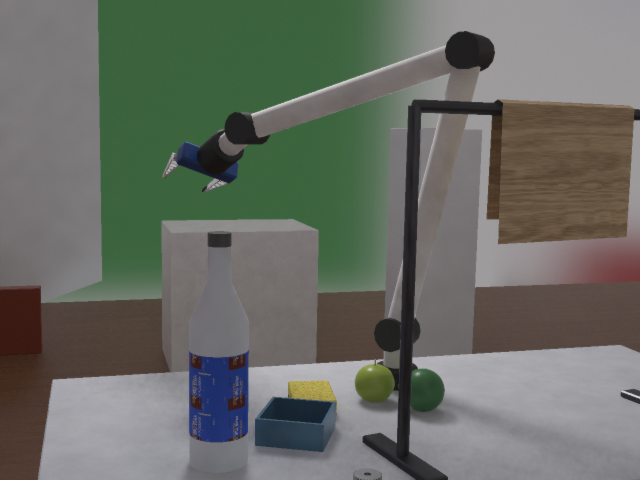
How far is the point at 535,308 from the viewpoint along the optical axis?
5474mm

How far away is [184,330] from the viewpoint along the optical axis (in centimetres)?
377.0

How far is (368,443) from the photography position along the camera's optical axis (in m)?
1.106

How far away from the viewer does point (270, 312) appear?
12.708ft

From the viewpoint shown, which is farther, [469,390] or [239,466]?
[469,390]

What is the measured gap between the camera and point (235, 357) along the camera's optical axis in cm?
100.4

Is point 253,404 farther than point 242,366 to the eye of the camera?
Yes

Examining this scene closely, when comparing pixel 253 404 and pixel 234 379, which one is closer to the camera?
pixel 234 379

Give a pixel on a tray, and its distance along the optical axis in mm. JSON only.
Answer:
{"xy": [295, 430], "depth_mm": 1092}

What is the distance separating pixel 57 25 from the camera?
537.6 cm

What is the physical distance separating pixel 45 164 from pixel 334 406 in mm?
4596

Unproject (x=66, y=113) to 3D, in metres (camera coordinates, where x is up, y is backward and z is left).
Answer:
(0.872, -5.541, 1.747)

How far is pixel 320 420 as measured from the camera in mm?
1182

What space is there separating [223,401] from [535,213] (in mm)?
484

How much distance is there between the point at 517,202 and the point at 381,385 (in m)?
0.379

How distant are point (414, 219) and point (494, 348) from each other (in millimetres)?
3561

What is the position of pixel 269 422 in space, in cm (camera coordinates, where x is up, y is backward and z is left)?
(-24.9, -109.7, 6.9)

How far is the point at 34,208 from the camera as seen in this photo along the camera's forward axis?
521.0 centimetres
